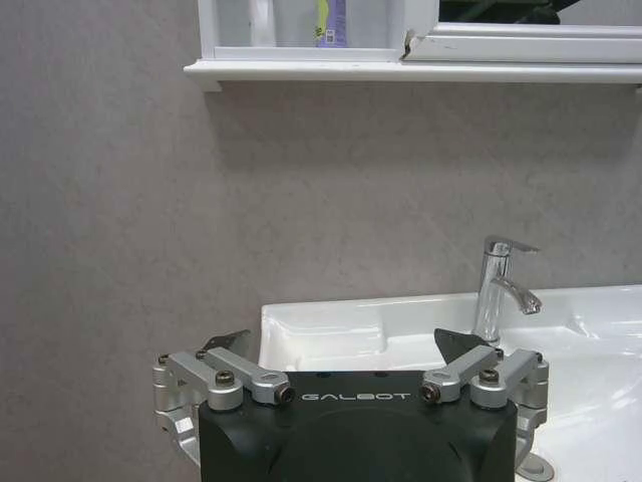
Operator: If I'm looking through this camera, how far away is point (68, 376)?
(A) 45.0 in (B) 72.9 in (C) 27.8 in (D) 118.0 in
Robot: (C) 27.8 in
Operator: how far away is the chrome tap at pixel (500, 286) from the camera in this shot
(A) 47.5 in (B) 25.0 in (C) 90.1 in (D) 13.2 in
Robot: (B) 25.0 in
Operator: Find the depth of point (32, 206).
(A) 11.8 in (B) 25.1 in
Robot: (B) 25.1 in
Operator: Say how far point (68, 376) is from the chrome tap at pixel (500, 286).
(A) 30.1 in (B) 52.5 in
Robot: (A) 30.1 in
